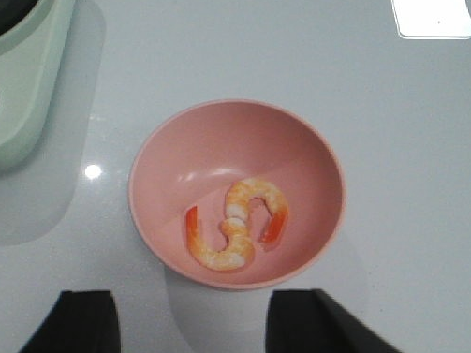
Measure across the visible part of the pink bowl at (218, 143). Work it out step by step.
Real size ≈ 12.9 cm
Edge pixels: (129, 194), (344, 194)
Size in the image = 344 - 129 = 215 px
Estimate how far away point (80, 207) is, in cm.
35.1
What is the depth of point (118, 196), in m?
0.354
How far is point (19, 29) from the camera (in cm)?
35.3
